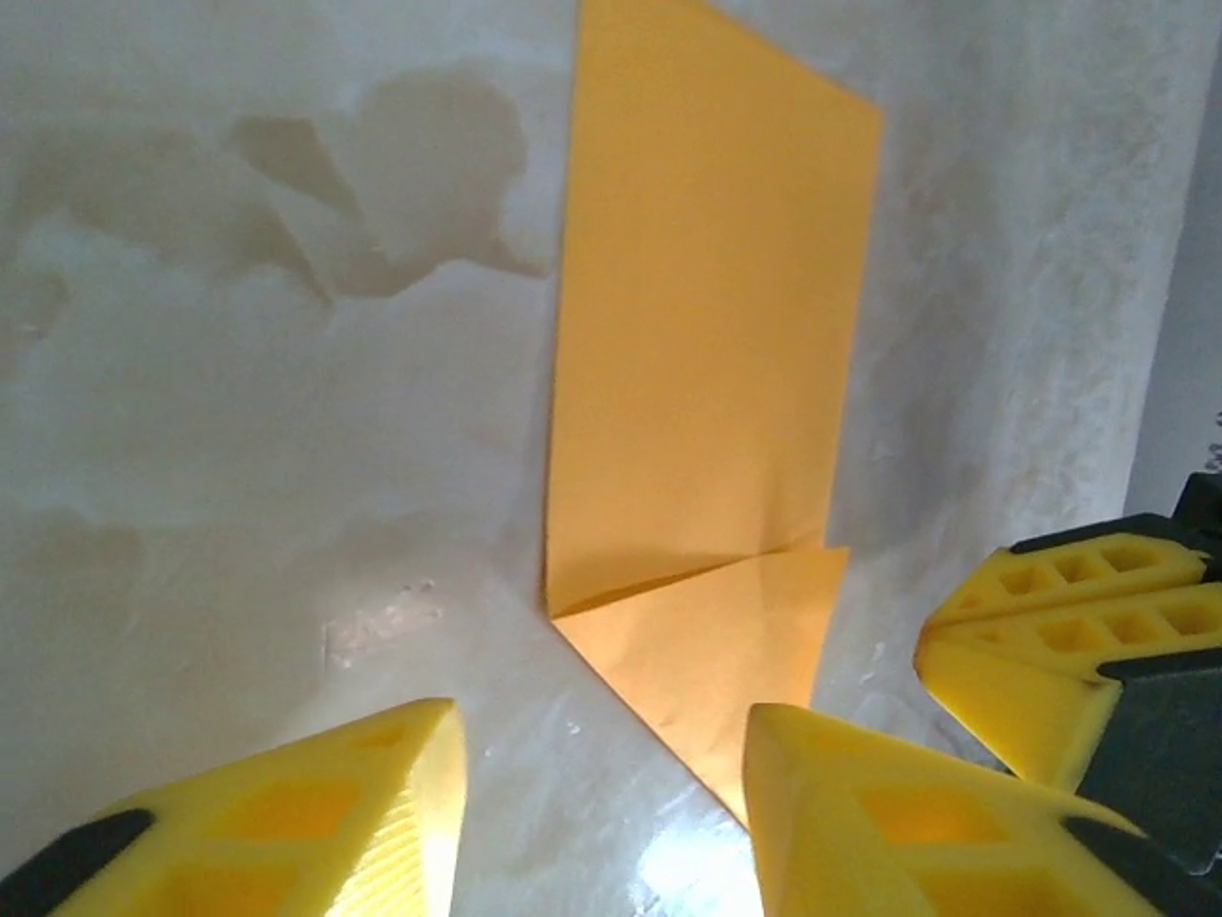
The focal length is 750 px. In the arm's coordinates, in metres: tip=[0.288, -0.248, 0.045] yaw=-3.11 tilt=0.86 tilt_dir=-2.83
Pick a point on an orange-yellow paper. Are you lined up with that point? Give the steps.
Orange-yellow paper: pixel (722, 163)
Spot straight below the gripper: (453, 657)
Offset right in the image ≈ 0.061 m
Offset up in the image ≈ 0.077 m
Image right, in the arm's axes = (cos(yaw), sin(yaw)) = (cos(-3.11), sin(-3.11)) = (-1.000, -0.032)
Image up, in the arm's axes = (-sin(yaw), cos(yaw)) = (0.032, -1.000)
Move = offset right × image right + offset up × image up = 0.061 × (-1.000, -0.032) + 0.077 × (0.032, -1.000) = (-0.059, -0.079) m
Goal = tip + move = (0.288, -0.248) + (-0.059, -0.079) = (0.229, -0.327) m
Distance to move = √((-0.059)² + (-0.079)²) = 0.099 m
Lined up (within 0.02 m)? 0.099 ≥ 0.02, so no
